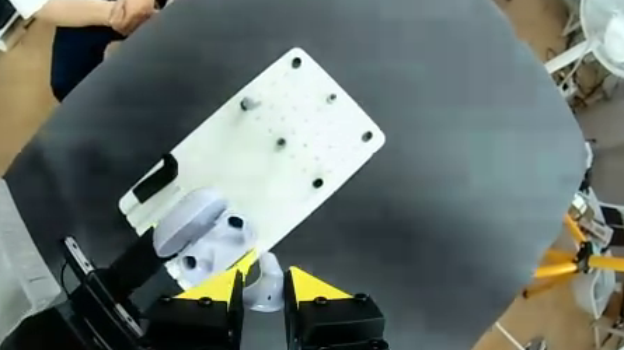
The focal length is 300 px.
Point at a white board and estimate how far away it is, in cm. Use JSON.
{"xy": [272, 181], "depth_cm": 33.1}
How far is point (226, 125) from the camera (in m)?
0.339
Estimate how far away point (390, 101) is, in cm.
34.7
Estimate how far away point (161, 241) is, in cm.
13.6
